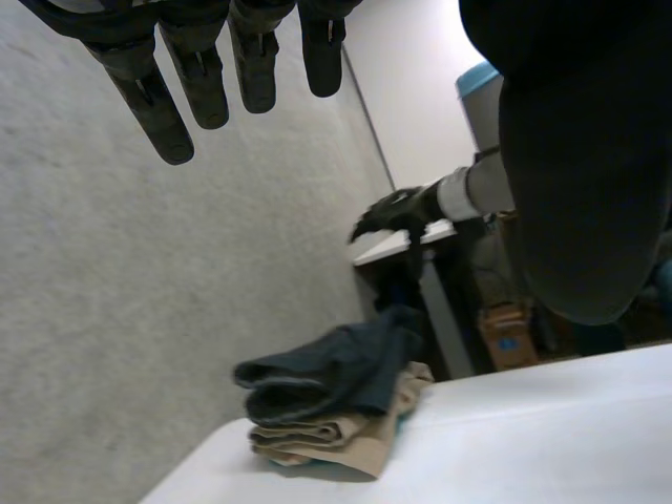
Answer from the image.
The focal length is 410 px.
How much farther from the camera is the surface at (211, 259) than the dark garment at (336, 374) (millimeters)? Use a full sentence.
Subtracting the depth of the dark garment at (336, 374) from that of the surface at (211, 259) gives 494 mm.
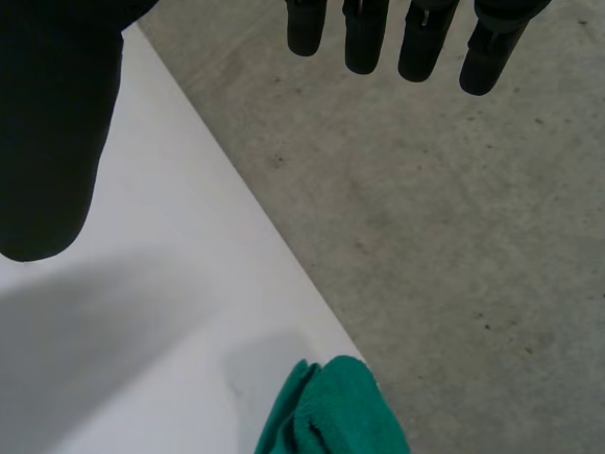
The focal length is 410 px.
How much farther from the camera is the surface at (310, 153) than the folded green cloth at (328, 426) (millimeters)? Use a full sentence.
Subtracting the depth of the folded green cloth at (328, 426) from that of the surface at (310, 153) gives 383 mm.
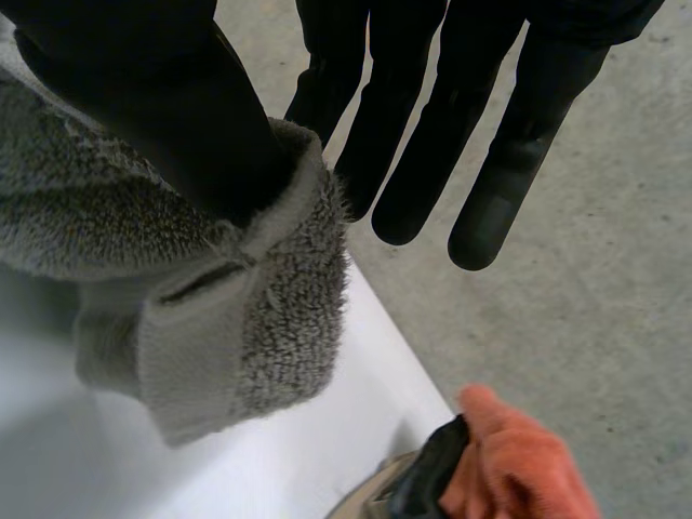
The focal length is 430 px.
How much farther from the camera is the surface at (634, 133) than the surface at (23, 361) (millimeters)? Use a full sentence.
Subtracting the depth of the surface at (23, 361) from that of the surface at (634, 133) gives 346 mm.
